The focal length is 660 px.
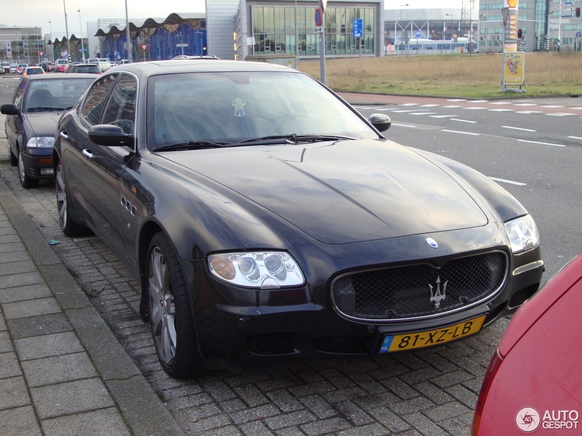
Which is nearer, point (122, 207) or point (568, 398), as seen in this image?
point (568, 398)

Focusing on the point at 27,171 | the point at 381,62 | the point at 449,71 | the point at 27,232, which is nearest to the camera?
the point at 27,232

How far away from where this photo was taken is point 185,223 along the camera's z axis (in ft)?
10.4

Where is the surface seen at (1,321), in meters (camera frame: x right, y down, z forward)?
(-1.82, 0.65, 4.14)

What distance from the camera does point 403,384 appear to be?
3254mm

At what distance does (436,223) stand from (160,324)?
1.55 meters

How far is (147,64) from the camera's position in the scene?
4980 millimetres

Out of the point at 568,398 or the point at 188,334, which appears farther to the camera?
the point at 188,334

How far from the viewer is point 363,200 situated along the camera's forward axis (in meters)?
3.27

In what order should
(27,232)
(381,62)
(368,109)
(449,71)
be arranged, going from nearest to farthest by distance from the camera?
1. (27,232)
2. (368,109)
3. (449,71)
4. (381,62)

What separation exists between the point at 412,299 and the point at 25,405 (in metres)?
1.85

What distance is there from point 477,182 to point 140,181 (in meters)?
1.95

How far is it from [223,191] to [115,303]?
1672 millimetres

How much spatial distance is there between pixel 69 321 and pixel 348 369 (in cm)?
179

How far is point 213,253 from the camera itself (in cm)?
295

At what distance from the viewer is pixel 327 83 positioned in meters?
38.4

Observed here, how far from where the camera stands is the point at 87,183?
5.09 meters

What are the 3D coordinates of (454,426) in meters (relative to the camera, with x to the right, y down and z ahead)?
(0.71, 0.90, 2.85)

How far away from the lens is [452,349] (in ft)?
12.0

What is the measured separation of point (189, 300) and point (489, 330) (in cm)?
186

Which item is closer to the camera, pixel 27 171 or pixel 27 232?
pixel 27 232

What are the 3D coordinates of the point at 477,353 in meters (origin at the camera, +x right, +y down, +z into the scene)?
(1.02, 0.74, 3.59)

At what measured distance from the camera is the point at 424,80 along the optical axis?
128ft
